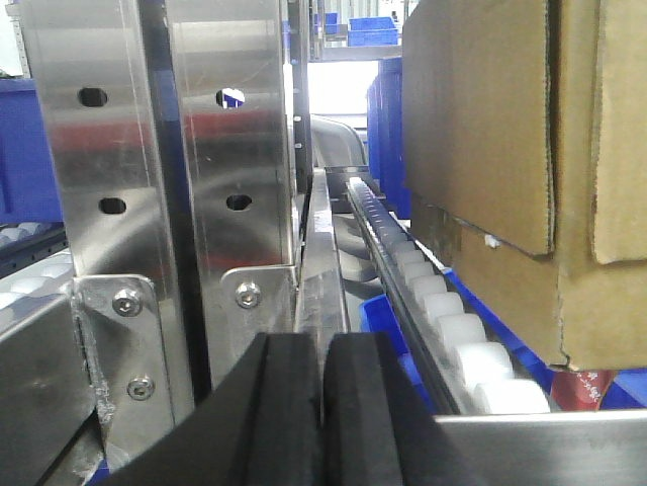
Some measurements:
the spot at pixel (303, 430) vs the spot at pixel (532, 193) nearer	spot at pixel (303, 430)
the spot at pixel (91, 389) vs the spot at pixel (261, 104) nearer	spot at pixel (261, 104)
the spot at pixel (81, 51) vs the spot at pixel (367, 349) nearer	spot at pixel (367, 349)
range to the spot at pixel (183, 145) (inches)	9.1
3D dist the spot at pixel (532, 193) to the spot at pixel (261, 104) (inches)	5.1
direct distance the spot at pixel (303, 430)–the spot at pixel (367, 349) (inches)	1.0
